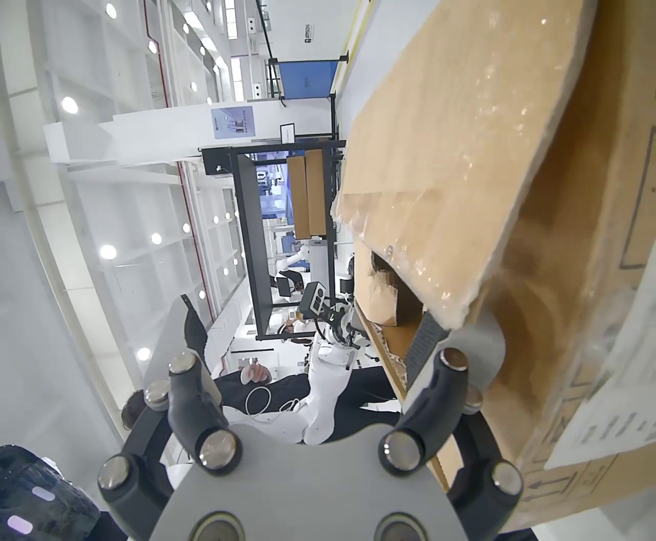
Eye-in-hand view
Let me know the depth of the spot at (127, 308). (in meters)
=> Approx. 3.536 meters.
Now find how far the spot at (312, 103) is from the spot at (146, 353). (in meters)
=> Approx. 4.359 meters.
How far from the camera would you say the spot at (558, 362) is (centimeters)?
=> Approx. 7.0 centimeters.
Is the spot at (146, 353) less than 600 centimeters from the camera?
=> Yes.
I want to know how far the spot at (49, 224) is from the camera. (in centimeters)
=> Approx. 274.0 centimeters.
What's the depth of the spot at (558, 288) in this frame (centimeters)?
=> Approx. 7.0 centimeters.
